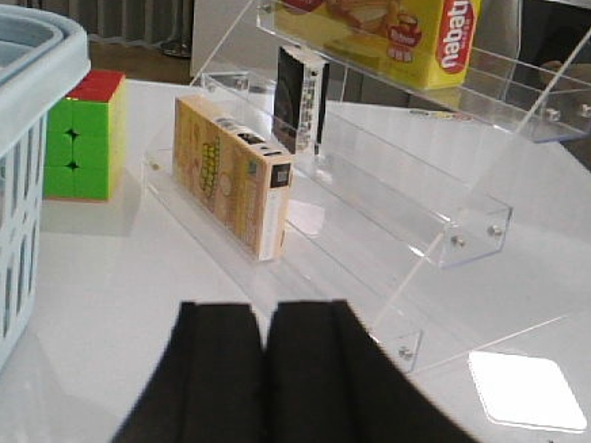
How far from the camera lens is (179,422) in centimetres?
8.3

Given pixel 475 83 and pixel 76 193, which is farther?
pixel 76 193

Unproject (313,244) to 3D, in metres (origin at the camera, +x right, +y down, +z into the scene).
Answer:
(0.015, 0.019, 0.546)

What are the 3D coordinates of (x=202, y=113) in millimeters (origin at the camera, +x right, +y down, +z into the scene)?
(-77, -89, 542)

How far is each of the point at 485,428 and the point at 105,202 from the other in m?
0.35

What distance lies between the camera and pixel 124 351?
0.41 m

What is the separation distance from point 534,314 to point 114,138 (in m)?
0.36

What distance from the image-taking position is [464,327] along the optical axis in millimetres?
475

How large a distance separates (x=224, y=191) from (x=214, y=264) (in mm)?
59

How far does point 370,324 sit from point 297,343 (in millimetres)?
369

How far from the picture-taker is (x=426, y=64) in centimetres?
45.1

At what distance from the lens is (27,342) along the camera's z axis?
40.1 centimetres

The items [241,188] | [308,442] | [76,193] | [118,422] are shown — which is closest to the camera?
[308,442]

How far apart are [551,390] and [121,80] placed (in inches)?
16.18

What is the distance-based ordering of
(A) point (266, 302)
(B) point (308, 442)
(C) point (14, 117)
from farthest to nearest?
(A) point (266, 302) → (C) point (14, 117) → (B) point (308, 442)

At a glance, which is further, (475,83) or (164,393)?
(475,83)

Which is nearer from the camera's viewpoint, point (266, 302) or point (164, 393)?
point (164, 393)

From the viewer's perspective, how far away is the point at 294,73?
493 mm

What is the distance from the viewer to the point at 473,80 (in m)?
0.47

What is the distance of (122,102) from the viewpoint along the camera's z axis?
23.16 inches

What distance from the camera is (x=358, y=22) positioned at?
19.51 inches

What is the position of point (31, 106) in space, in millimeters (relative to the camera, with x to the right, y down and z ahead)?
(-104, -46, 257)

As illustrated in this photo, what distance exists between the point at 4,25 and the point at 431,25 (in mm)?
265
